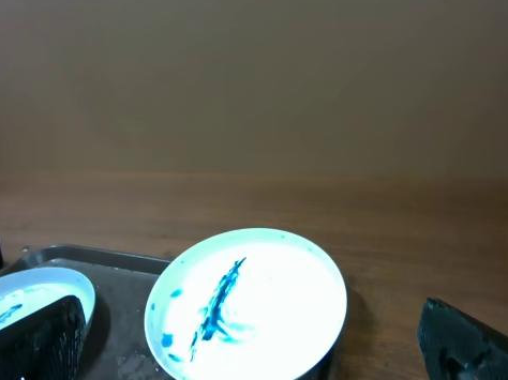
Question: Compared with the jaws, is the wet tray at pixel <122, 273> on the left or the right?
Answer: left

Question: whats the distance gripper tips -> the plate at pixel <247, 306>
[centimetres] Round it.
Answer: 25

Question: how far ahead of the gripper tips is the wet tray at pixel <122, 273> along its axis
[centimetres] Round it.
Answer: 26

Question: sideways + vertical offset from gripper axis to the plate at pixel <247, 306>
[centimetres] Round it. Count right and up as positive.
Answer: -1, -17

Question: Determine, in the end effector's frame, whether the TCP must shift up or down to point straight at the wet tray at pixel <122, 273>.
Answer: down

